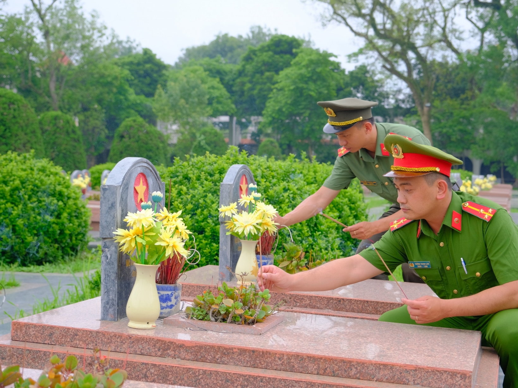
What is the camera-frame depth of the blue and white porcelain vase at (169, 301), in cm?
316.0
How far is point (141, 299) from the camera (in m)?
2.895
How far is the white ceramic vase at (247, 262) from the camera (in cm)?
408.2
